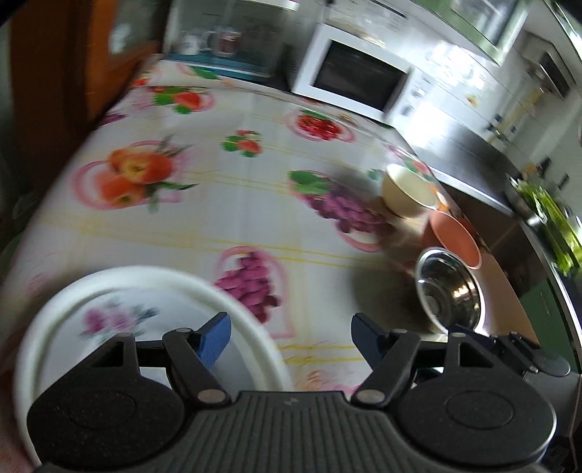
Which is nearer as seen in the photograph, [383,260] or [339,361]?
[339,361]

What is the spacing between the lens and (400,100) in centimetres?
71.5

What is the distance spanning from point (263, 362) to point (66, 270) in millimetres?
217

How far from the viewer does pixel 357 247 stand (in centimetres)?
36.4

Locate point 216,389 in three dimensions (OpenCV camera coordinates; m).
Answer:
(-0.020, 0.036, 0.063)

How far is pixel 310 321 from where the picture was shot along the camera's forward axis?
271mm

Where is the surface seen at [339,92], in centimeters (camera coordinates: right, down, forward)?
(14.8, -48.2, 70.9)

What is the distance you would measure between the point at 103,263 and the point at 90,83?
0.403m

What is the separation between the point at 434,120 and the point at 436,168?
57.6 cm

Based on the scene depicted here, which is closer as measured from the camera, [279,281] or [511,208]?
[279,281]

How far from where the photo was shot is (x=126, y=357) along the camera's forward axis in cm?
7.1

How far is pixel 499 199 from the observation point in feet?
2.953

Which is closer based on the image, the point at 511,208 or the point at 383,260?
the point at 383,260

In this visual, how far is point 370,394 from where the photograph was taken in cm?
6.0

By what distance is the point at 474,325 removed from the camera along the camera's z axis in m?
0.286

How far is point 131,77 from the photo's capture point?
19.60 inches

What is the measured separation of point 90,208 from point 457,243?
0.552m
